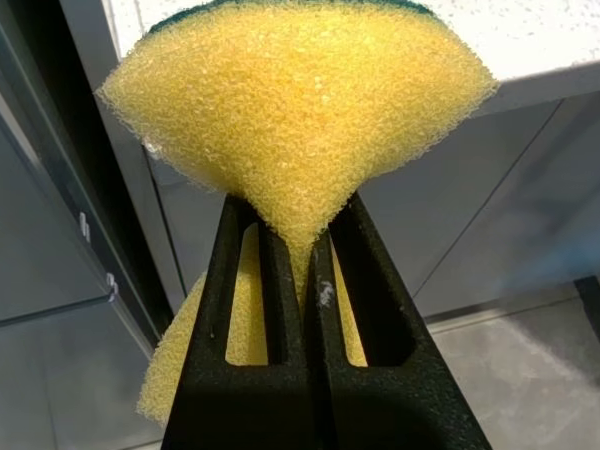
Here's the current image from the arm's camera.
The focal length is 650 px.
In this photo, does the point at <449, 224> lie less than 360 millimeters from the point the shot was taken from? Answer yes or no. No
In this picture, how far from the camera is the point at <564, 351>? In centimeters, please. 122.3 centimeters
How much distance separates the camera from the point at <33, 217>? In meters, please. 0.272 meters
